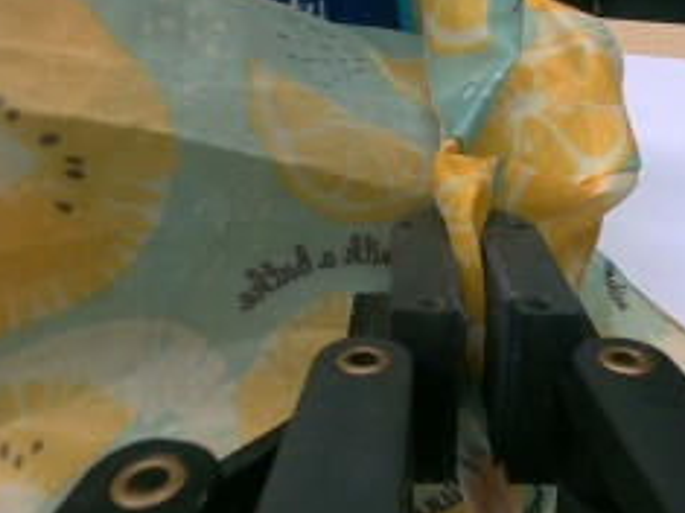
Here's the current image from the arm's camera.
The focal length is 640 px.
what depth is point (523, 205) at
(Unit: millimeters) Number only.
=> 116
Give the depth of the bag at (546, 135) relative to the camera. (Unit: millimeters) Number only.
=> 115
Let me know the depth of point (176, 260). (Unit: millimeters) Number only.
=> 102
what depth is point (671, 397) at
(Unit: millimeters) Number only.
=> 62
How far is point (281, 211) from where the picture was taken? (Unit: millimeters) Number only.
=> 105
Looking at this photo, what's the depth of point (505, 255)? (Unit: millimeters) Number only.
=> 89
